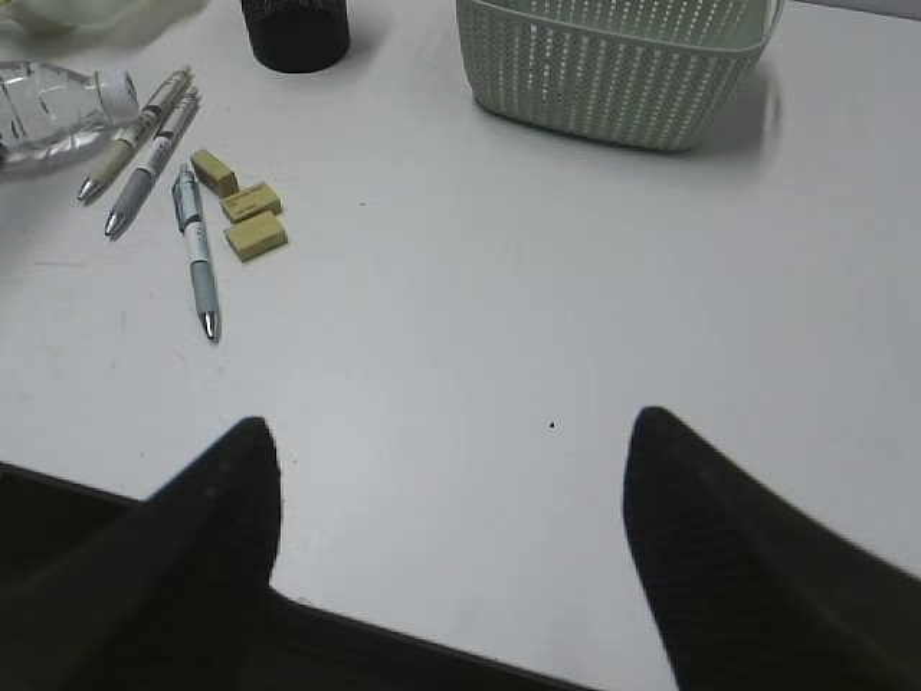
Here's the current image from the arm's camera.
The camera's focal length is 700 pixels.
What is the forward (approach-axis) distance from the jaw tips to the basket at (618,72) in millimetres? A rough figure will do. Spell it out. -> Three hundred fifty-eight millimetres.
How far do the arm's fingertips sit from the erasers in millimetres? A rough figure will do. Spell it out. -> Three hundred fifty-two millimetres.
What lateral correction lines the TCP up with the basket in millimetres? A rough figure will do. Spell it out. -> One hundred seven millimetres right.
